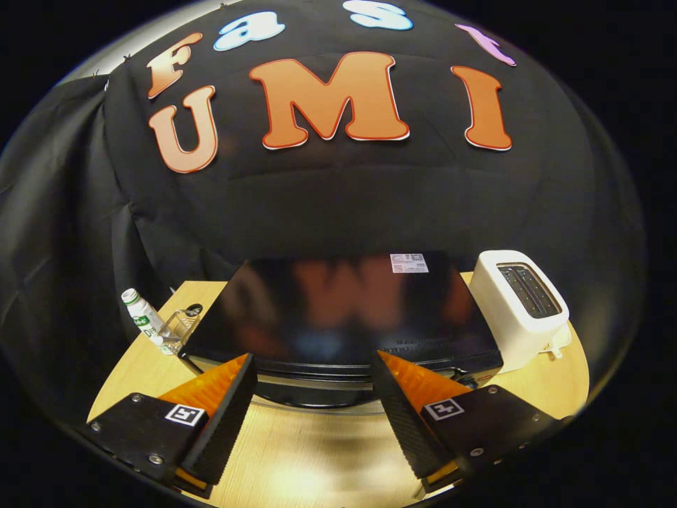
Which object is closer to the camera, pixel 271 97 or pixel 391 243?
pixel 271 97

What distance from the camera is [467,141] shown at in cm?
41.6

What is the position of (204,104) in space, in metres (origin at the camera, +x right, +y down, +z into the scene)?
(-0.342, -0.480, 0.419)

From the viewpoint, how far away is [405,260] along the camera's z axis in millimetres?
279

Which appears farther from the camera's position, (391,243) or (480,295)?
(391,243)

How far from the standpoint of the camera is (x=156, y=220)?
26.26 inches

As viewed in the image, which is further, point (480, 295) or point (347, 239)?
point (347, 239)

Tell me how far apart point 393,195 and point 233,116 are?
0.467 m

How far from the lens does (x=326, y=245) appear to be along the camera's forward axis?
63.4 cm

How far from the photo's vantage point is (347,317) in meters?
0.204

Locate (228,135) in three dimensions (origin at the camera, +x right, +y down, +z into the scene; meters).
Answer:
(-0.272, -0.359, 0.476)

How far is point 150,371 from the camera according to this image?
0.955 feet

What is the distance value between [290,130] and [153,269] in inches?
33.58

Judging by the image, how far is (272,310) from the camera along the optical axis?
8.55 inches

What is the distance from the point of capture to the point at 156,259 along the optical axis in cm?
76.1

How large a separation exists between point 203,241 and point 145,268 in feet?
1.188

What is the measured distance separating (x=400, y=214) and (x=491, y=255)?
267 millimetres
